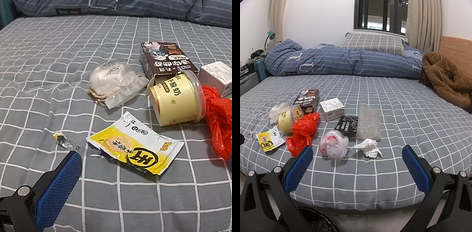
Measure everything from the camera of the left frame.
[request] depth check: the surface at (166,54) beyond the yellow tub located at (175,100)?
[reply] Yes
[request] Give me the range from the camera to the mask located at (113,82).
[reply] 32.5 cm
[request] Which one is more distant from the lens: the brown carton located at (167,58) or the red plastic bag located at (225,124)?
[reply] The brown carton
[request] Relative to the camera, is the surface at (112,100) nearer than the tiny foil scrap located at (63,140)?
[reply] No
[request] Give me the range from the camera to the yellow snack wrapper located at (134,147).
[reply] 24.9 cm
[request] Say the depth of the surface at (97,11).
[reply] 79.9 cm
